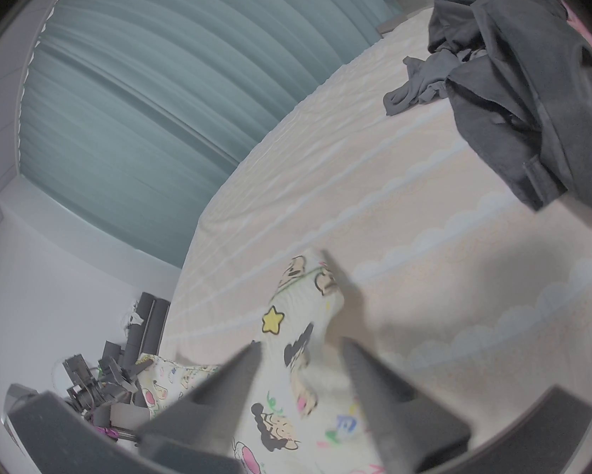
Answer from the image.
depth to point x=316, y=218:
23.6 centimetres
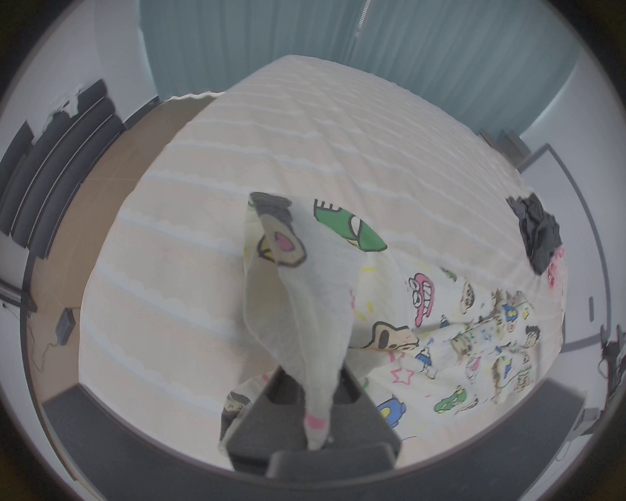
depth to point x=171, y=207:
17.4 centimetres
